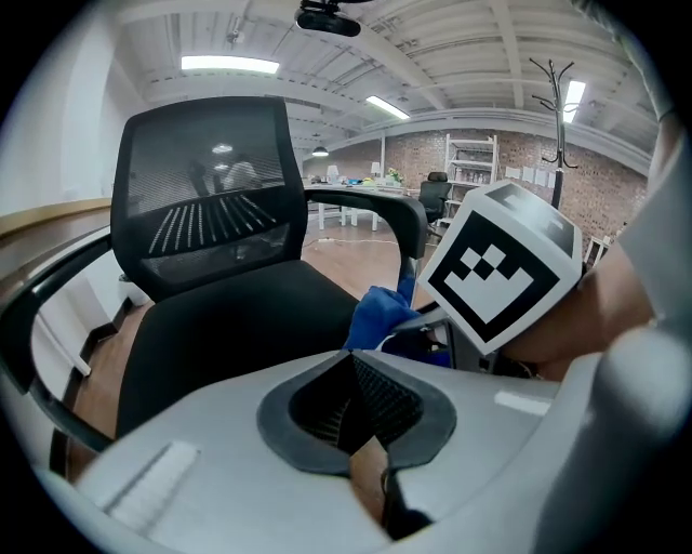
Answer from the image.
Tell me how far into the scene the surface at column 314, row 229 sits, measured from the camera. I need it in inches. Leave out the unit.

104.6

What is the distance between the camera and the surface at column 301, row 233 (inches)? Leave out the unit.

17.6

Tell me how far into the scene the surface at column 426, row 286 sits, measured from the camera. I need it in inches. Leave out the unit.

3.9

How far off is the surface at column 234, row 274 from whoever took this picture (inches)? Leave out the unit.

15.9

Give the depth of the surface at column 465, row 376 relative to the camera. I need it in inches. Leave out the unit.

2.4

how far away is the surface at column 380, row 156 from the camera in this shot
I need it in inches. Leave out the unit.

165.2

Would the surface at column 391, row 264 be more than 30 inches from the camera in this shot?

yes

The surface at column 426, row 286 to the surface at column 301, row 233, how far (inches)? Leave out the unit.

16.1

